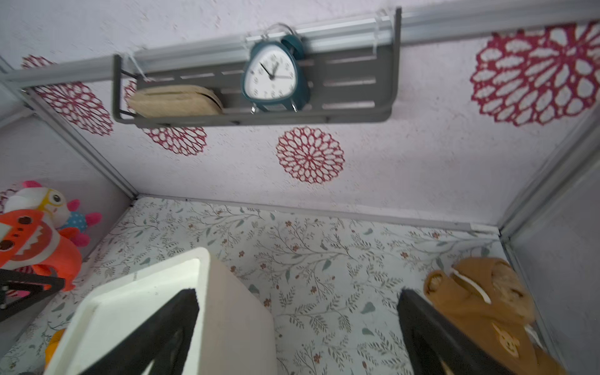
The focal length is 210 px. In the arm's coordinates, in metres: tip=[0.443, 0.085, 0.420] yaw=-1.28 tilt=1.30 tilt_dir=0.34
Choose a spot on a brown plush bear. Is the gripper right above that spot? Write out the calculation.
Brown plush bear: at (482, 298)
Where the gripper would land: below the image
Gap right in the image ≈ 0.237 m
Gap up in the image ≈ 0.095 m
Image right, in the arm's axes = (cos(yaw), sin(yaw)) = (cos(-1.28), sin(-1.28)) = (0.287, -0.958)
Image up, in the arm's axes = (-sin(yaw), cos(yaw)) = (0.958, 0.287)
Move = gap right × image right + gap up × image up = 0.237 × (0.287, -0.958) + 0.095 × (0.958, 0.287) = (0.159, -0.200) m
Target = tip + move = (0.443, 0.085) + (0.159, -0.200) = (0.602, -0.115) m
Length of the move = √(0.159² + (-0.200)²) = 0.256 m
Lined up (within 0.02 m)? 0.256 ≥ 0.02, so no
